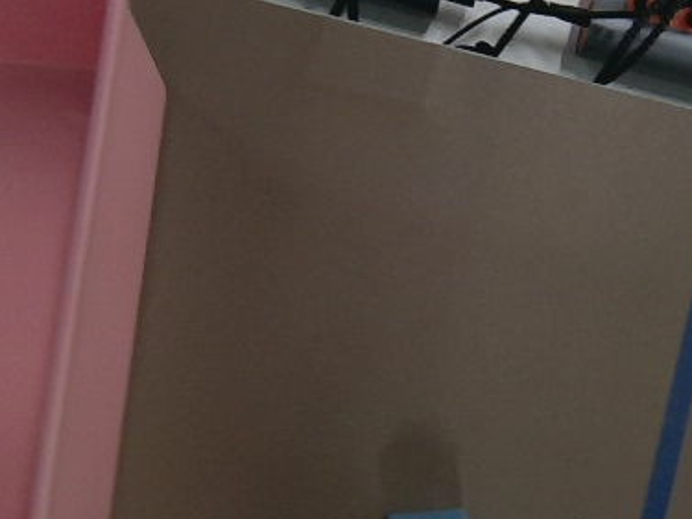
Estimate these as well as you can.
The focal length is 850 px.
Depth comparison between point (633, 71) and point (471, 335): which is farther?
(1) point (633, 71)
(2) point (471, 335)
1

